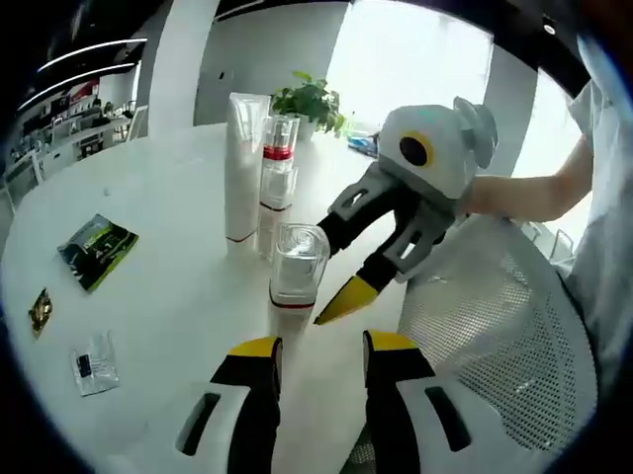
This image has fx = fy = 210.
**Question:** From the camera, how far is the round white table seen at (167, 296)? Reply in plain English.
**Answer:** Maybe 17.4 cm.

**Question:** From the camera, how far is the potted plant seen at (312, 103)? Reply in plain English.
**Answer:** Maybe 82.4 cm.

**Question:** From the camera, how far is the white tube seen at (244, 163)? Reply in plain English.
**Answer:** Maybe 17.8 cm.

